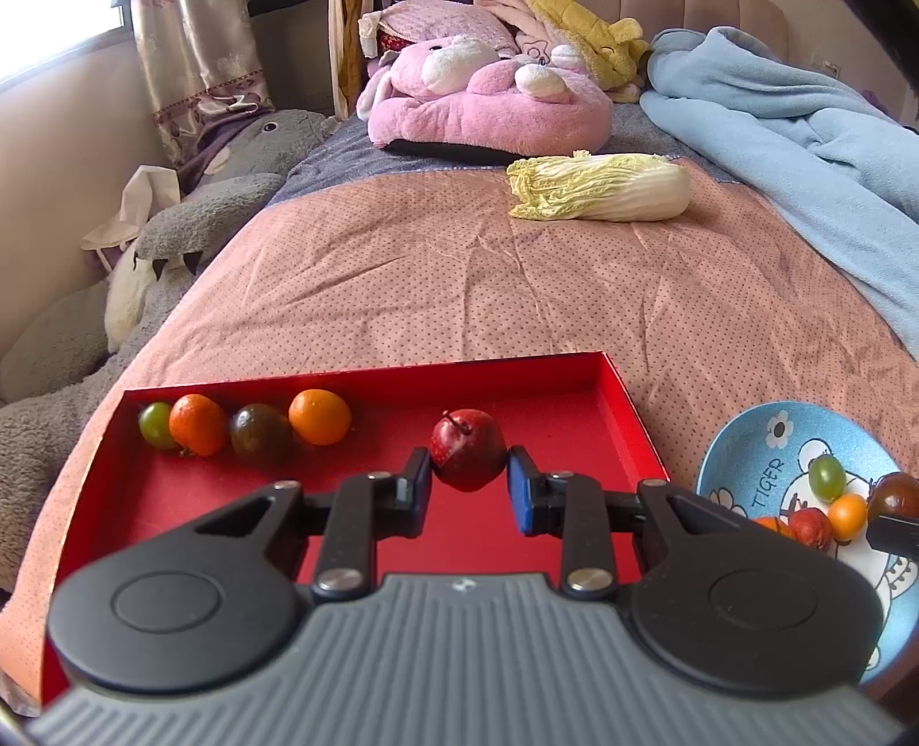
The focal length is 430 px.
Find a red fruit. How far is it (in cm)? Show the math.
Position in the image: (467, 441)
Endpoints: (461, 409), (475, 490)
Apparent size = sqrt((475 - 461)^2 + (490 - 409)^2) = 82 px
Real size: about 2.7 cm
Depth = focal length * real size / apparent size = 430 * 2.7 / 82 = 14.2 cm
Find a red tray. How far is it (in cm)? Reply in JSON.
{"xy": [566, 407], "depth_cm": 26.5}
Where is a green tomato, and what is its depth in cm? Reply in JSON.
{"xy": [154, 418], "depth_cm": 21.8}
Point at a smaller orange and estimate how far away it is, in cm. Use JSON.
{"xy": [320, 415], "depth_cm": 22.8}
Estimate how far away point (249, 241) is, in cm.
44.6
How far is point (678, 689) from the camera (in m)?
0.036
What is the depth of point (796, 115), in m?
0.511
